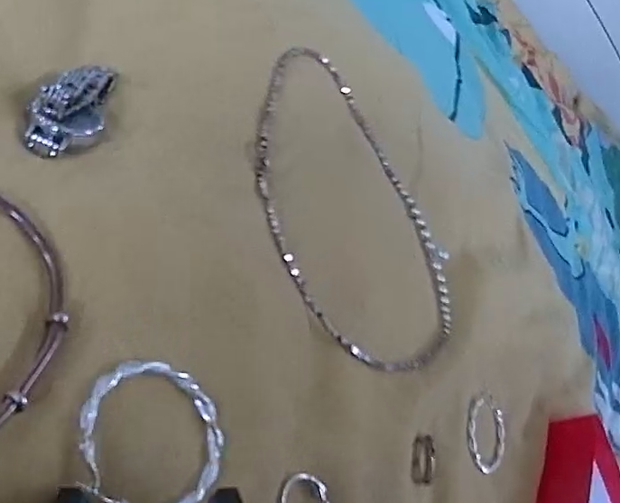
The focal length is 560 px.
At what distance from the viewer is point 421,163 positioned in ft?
0.974

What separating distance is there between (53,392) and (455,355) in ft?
0.636

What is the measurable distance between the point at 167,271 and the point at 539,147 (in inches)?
21.07

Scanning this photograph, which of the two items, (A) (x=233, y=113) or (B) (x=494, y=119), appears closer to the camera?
(A) (x=233, y=113)

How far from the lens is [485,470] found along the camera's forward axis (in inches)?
9.90

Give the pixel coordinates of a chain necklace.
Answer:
(347, 96)

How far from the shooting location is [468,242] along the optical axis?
1.014ft

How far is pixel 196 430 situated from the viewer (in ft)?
0.443

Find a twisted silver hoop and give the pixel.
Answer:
[203,418]

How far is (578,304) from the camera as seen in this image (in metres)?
0.477

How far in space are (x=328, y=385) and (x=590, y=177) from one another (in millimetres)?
859

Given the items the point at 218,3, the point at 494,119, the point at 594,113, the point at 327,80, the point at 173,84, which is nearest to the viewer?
the point at 173,84

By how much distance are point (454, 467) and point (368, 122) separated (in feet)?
0.537

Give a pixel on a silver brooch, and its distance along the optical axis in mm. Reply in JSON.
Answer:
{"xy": [71, 110], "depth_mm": 144}

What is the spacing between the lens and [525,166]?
1.611 ft

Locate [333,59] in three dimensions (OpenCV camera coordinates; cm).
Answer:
(1.6, -9.7, 27.1)

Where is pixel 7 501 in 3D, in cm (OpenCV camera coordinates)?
(-6.0, 5.0, 9.2)

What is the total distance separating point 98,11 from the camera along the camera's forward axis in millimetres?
169

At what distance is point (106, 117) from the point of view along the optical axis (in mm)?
154

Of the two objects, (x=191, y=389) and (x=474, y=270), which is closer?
(x=191, y=389)
